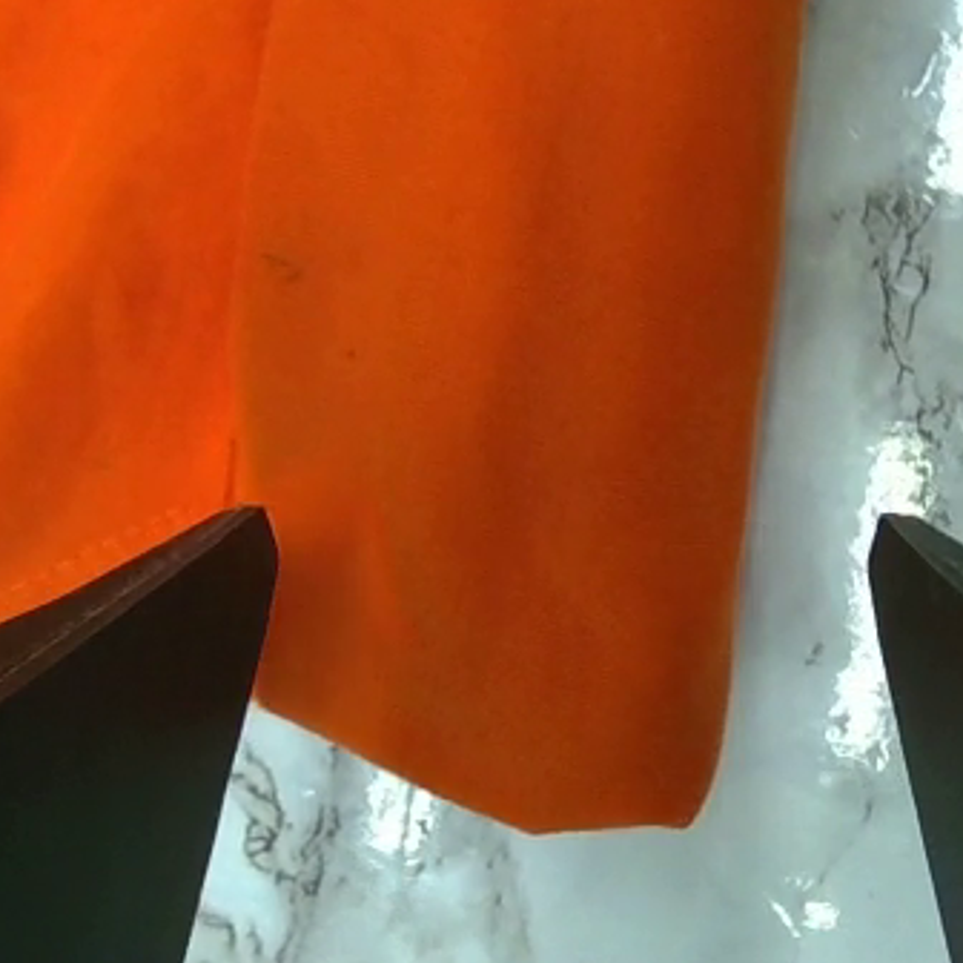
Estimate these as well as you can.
- Find the depth of the orange fabric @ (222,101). Roughly is fine.
- 172 mm.
- What left-right shift would put the TCP in line with the orange fabric? Roughly is fine.
- 53 mm left.
